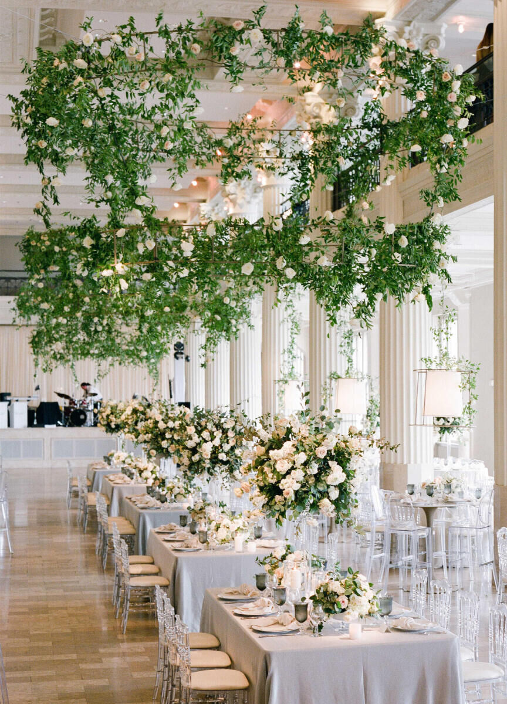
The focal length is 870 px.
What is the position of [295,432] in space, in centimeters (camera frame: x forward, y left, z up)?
(534, -26, -50)

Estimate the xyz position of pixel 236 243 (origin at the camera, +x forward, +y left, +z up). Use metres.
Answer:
(6.44, 0.13, 0.81)

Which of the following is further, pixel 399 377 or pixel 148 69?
pixel 399 377

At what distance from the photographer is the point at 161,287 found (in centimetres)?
660

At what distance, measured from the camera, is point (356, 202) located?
6.63 metres

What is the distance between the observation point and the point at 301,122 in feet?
23.1

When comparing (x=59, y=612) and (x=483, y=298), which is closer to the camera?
(x=59, y=612)

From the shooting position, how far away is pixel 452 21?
12312mm

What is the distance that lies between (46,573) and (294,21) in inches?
260

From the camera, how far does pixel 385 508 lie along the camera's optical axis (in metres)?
9.64

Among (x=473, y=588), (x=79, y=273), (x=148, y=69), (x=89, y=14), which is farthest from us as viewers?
(x=89, y=14)

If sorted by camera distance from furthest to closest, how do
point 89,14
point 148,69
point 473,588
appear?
point 89,14 > point 473,588 > point 148,69

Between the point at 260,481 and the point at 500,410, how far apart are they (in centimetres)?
313

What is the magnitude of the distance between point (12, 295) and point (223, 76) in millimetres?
16301

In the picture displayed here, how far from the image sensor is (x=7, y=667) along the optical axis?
6266 mm

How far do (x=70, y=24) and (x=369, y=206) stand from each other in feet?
22.6

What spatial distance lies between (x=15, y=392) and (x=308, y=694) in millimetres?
25054

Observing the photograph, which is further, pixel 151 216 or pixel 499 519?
pixel 499 519

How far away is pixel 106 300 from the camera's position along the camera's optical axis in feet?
39.6

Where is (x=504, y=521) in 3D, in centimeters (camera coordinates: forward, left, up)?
(744, -215, -145)

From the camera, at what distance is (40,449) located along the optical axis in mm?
22594

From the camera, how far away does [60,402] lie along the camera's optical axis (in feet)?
93.0

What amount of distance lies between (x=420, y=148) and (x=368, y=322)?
136 cm
